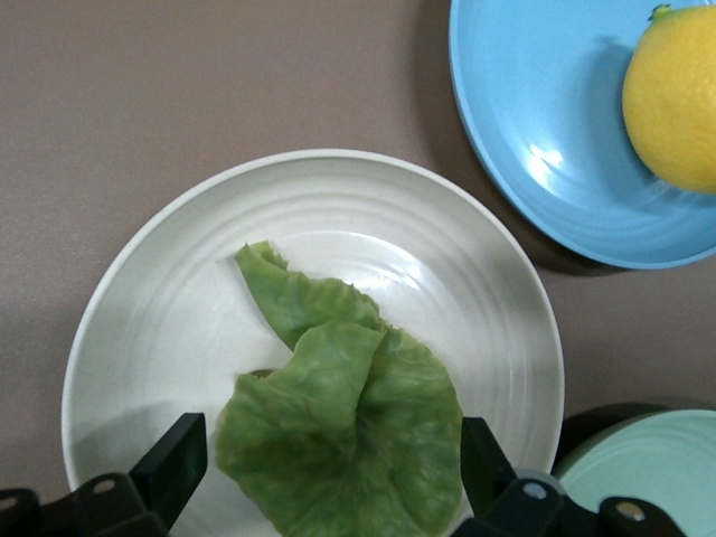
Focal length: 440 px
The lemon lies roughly 20 centimetres from the fingertips.
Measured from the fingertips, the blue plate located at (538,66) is 20 centimetres away.
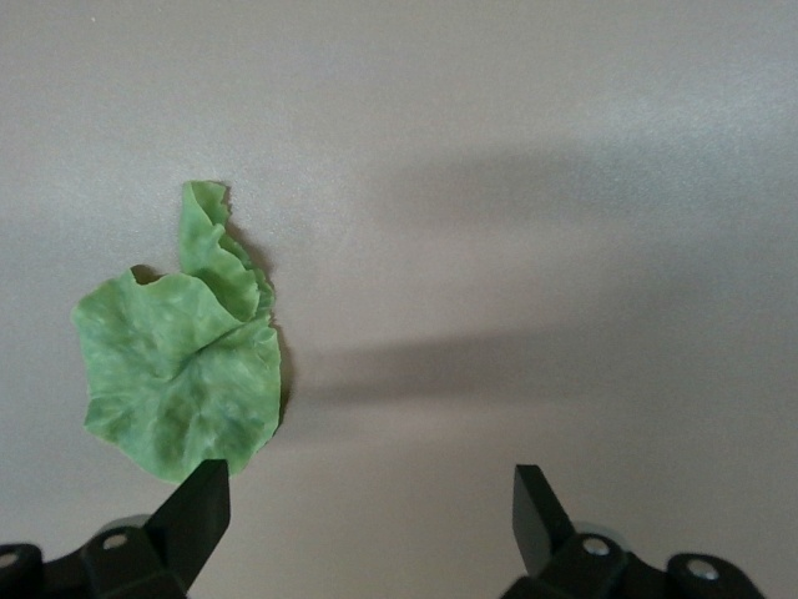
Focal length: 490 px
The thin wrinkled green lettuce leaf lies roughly 12 centimetres from the fingertips.
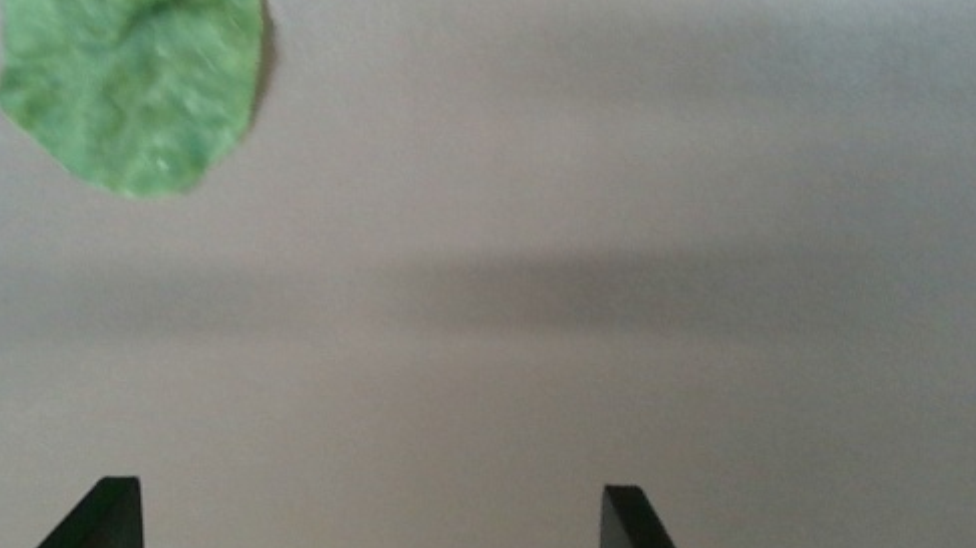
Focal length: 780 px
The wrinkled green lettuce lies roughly 20 centimetres from the fingertips.
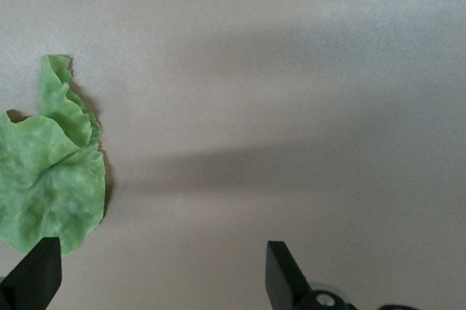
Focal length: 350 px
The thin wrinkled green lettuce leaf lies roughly 12 centimetres from the fingertips.
